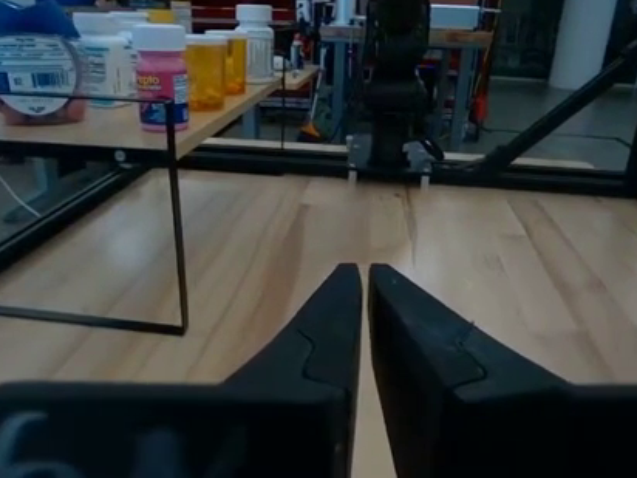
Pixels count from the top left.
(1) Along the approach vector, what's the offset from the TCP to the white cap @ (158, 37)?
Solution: About 11.1 in.
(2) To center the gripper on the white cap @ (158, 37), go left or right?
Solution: Easy: left.
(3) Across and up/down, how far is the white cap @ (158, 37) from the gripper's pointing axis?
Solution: The gripper should go 5.2 in to the left and 1.8 in up.
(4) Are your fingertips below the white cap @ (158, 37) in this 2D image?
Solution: Yes.
